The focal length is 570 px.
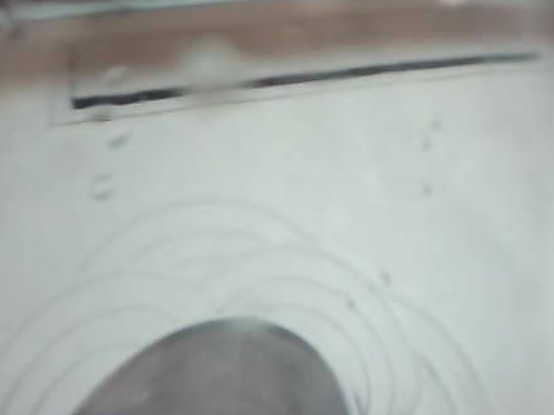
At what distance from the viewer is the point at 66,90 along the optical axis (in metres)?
0.394

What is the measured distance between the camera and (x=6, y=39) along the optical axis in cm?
43.9

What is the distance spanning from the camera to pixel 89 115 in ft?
1.237

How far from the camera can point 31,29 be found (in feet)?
1.475

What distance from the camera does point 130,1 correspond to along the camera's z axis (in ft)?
1.508

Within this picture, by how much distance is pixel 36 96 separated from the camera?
1.275ft

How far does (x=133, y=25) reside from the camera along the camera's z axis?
0.458 metres

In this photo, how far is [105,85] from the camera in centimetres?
40.1

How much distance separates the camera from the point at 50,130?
1.198ft
